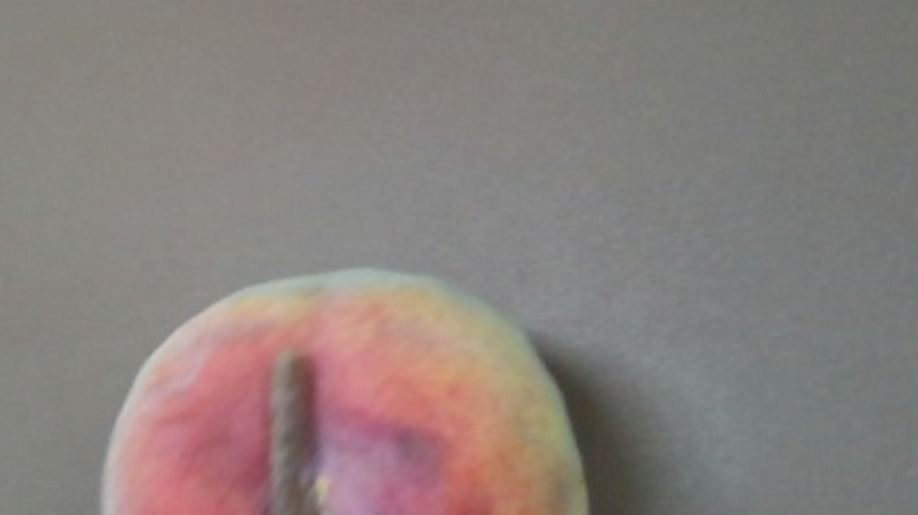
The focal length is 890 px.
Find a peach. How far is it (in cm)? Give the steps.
Pixel: (447, 495)
Opposite edges: (104, 500), (585, 500)
Apparent span = 585 − 104 = 481 px
Actual span ≈ 8.0 cm
Distance = focal length × actual span ÷ apparent span = 890 × 8.0 ÷ 481 = 14.8 cm
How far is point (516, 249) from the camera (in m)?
0.198
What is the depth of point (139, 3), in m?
0.271
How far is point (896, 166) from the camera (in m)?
0.171
